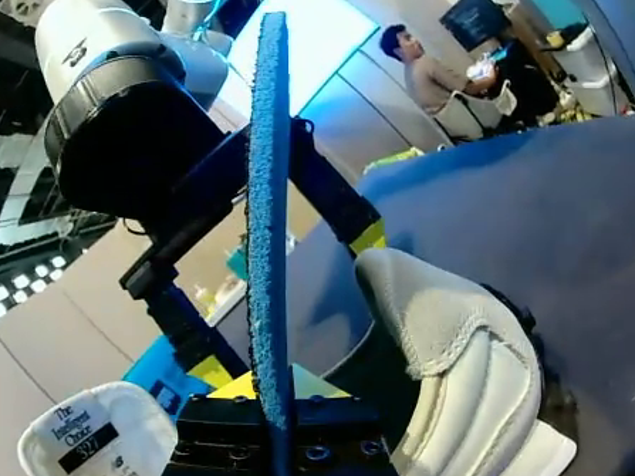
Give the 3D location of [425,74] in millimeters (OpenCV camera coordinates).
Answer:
(643, -931, 1465)

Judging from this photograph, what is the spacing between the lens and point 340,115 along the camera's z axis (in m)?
1.963

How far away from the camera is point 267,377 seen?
0.074m

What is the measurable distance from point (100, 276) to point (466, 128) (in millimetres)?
3038

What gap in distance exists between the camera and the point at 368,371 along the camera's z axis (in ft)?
0.782

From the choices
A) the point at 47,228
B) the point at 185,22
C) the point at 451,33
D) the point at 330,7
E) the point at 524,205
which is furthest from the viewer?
the point at 47,228

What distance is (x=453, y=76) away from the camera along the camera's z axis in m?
1.398

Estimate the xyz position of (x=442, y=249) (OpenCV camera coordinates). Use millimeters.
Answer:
(131, 11, 295)

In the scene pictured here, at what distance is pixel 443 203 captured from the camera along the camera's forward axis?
1.207 feet

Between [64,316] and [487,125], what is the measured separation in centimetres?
333.4

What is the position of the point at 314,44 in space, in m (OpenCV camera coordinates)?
(0.018, -1.139, 1.511)

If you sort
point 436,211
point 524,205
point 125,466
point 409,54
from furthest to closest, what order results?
point 409,54
point 436,211
point 524,205
point 125,466

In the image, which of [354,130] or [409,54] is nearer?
[409,54]

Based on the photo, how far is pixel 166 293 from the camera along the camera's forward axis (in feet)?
0.483

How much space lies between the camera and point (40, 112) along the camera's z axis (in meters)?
2.485

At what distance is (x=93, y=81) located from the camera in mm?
75

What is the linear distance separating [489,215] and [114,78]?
0.308 m

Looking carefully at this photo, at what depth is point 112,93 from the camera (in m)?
0.075

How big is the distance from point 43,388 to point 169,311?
7.254 ft

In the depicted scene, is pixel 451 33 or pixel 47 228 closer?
pixel 451 33

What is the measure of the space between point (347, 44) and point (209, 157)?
5.673 ft

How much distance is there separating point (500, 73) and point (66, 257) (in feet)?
23.797

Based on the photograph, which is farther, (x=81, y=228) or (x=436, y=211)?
(x=81, y=228)
